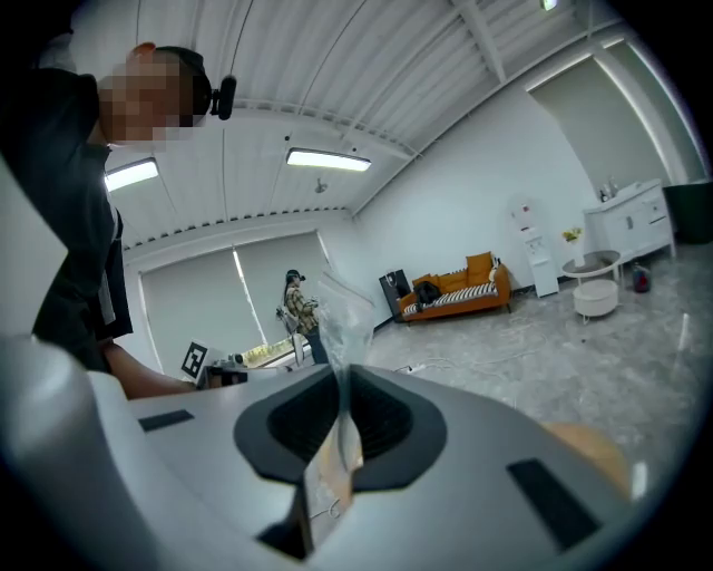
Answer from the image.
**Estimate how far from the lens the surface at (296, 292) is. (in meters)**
2.398 m

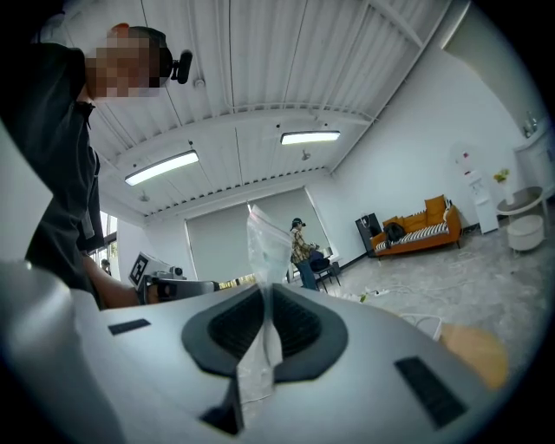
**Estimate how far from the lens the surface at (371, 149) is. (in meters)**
2.566 m

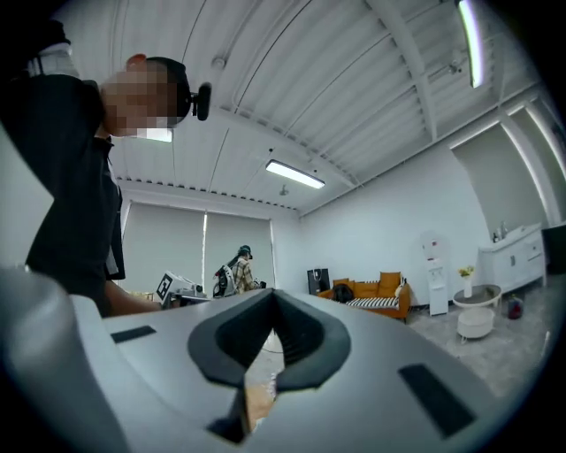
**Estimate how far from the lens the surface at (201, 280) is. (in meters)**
2.675 m

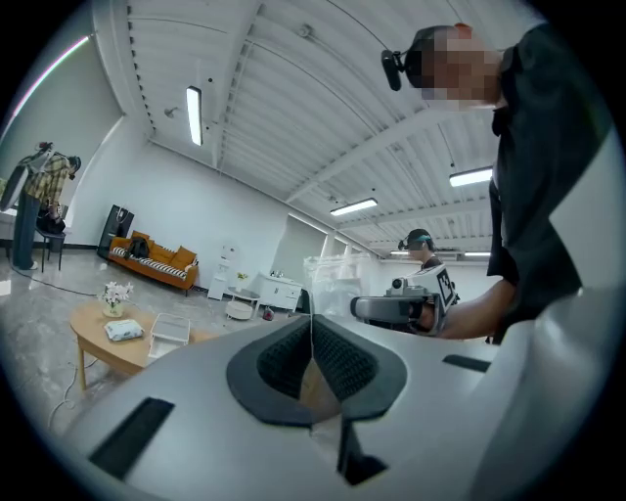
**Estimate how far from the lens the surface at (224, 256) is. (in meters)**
3.091 m

